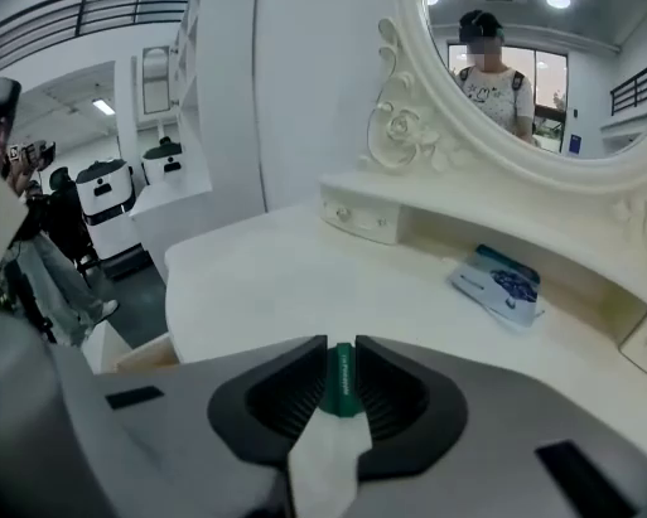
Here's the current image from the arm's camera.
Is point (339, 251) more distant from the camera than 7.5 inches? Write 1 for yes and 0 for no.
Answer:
1
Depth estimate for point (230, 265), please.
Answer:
10.8 inches
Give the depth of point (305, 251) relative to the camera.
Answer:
11.7 inches
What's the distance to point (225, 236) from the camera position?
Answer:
14.0 inches
